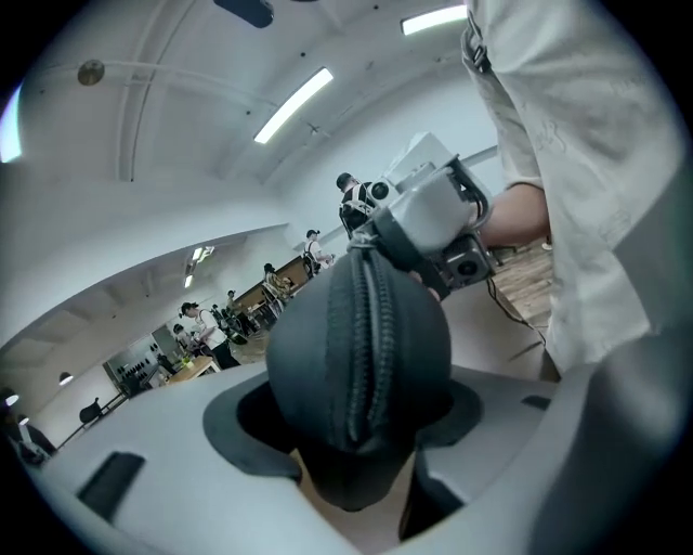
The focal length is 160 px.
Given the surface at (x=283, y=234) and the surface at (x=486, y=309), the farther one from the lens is the surface at (x=283, y=234).
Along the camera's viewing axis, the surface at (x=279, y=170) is 2.92 m out.
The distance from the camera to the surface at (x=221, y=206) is 2.20 m.
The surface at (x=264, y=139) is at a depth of 1.62 m.
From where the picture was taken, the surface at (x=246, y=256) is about 4.55 m away.
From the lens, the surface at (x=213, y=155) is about 1.85 m away.
